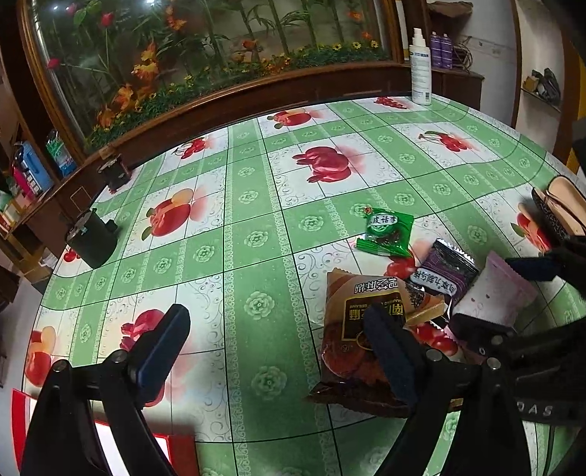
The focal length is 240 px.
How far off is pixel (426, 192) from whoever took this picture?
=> roughly 21.8 cm
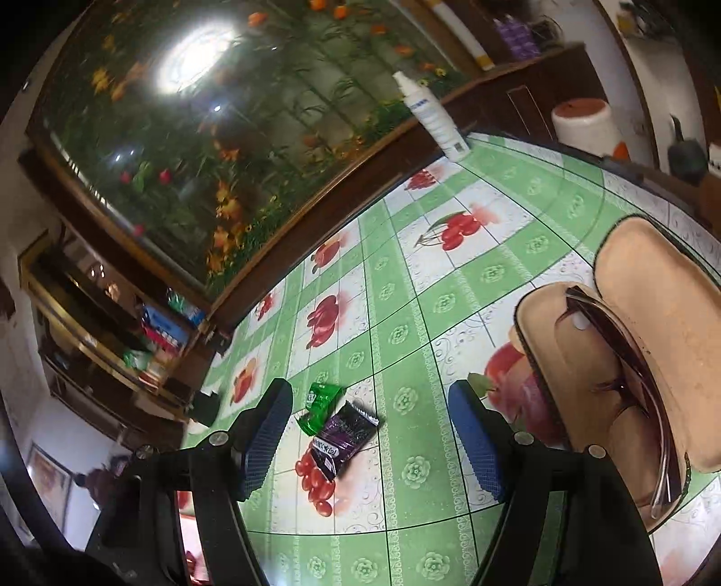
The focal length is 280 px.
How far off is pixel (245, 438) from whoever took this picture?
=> roughly 7.4 cm
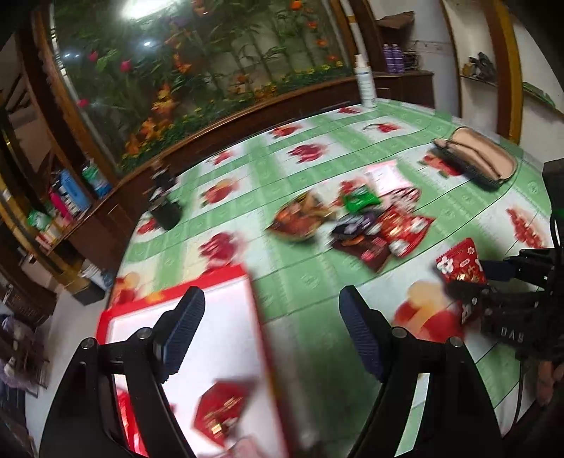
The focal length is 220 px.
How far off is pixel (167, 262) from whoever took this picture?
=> roughly 33.6 cm
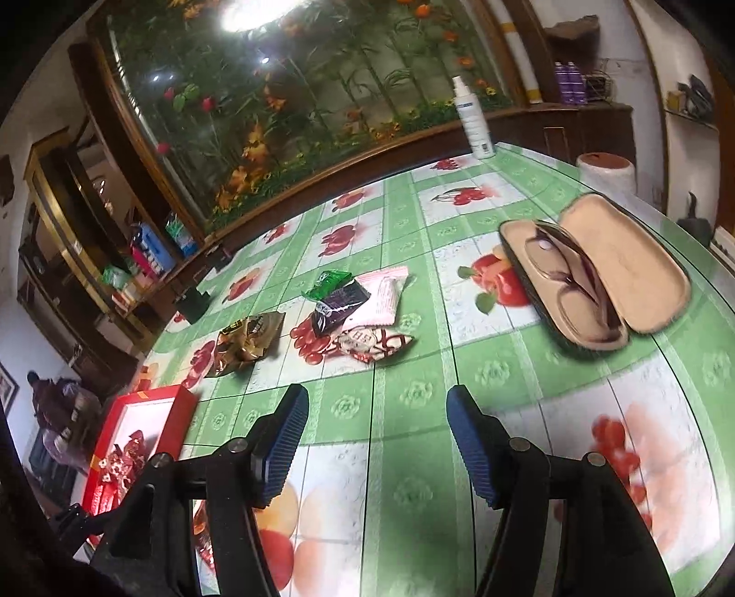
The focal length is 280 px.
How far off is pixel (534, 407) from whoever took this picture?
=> roughly 13.7 cm
